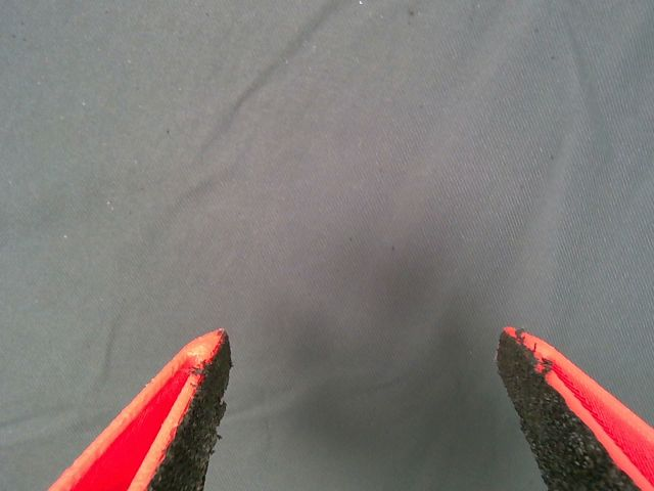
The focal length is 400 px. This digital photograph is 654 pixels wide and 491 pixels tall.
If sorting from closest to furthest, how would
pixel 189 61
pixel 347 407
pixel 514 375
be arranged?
pixel 514 375 → pixel 189 61 → pixel 347 407

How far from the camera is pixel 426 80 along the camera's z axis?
148 mm

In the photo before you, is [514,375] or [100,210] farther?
[100,210]

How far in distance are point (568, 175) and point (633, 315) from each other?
6.5 centimetres

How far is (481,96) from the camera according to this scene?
149 mm

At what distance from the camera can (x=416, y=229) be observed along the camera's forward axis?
15.6 cm

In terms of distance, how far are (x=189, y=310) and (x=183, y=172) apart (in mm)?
55

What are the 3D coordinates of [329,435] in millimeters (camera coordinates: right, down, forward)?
(0, 78, 168)

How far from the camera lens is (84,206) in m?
0.153

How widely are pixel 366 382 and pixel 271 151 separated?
0.101m

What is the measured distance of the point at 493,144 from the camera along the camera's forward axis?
0.497ft

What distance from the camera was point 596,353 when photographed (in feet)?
0.536

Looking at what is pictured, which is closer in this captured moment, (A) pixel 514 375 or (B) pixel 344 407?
(A) pixel 514 375

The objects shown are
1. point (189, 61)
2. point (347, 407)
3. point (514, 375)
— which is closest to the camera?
point (514, 375)

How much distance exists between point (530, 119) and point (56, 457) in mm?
241

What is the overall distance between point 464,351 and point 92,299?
0.154m

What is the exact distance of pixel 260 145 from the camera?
15.1cm

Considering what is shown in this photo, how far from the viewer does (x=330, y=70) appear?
147 mm

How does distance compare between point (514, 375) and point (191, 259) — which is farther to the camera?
point (191, 259)

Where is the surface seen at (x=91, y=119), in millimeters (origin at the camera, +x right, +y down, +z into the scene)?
(-91, -51, 148)

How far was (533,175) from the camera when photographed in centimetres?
15.3

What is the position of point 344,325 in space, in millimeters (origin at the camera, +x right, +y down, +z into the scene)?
(6, 30, 161)

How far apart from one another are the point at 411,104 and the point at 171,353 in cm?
13.8
